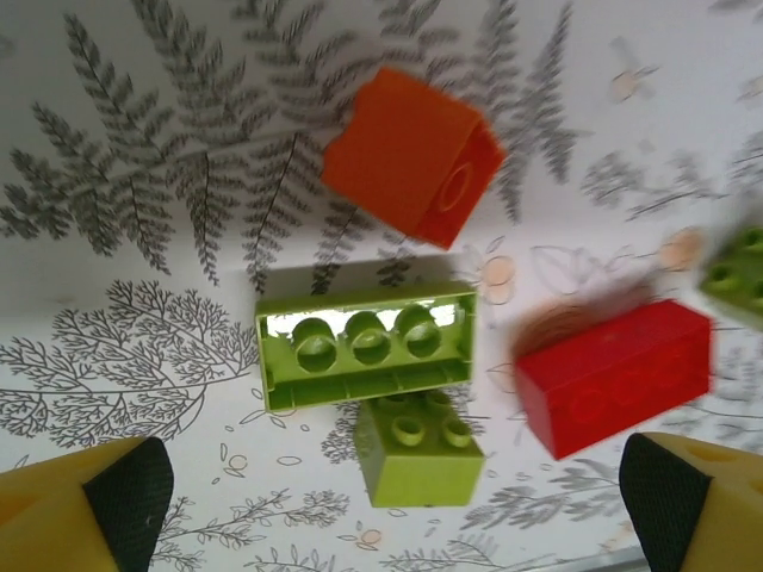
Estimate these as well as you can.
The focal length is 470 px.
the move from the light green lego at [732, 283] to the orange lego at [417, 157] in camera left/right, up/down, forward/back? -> 0.115 m to the left; 0.028 m up; 0.058 m back
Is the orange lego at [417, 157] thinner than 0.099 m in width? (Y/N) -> Y
